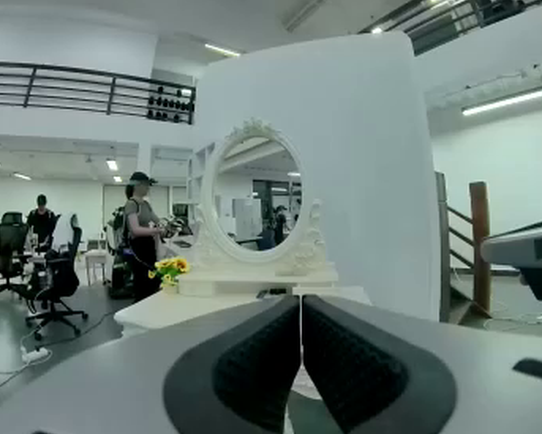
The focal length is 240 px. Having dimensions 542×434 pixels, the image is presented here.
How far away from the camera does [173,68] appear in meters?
4.278

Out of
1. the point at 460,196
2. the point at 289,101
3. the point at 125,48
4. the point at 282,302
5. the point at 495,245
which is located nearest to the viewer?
the point at 282,302

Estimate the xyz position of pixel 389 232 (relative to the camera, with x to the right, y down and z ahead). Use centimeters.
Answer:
(58.0, 8.9, 109.4)

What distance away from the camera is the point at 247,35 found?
446.7 cm

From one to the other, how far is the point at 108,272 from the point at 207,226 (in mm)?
3038

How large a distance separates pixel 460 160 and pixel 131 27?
6258 millimetres

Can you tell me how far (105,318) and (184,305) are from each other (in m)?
2.133

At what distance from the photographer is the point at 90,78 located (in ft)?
10.552

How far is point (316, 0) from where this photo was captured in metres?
3.709

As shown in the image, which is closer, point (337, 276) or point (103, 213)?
point (337, 276)

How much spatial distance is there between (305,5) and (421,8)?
8.871 feet

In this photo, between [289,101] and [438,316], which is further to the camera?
[289,101]

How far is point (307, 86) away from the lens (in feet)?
5.094

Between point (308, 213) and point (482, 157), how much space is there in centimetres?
326.2

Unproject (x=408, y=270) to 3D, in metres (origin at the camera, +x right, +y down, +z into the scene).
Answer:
(0.637, 0.270, 1.014)

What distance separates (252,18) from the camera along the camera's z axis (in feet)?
13.865

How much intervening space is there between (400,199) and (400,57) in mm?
751

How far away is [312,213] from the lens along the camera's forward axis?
3.612 ft

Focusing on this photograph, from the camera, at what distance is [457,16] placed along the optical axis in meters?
1.872

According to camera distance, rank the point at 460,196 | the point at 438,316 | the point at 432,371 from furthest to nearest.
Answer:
the point at 460,196, the point at 438,316, the point at 432,371

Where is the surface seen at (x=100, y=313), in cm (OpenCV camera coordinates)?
(-198.8, 115.9, 248.6)

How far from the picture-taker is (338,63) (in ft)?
4.226

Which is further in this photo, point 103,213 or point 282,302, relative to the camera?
point 103,213
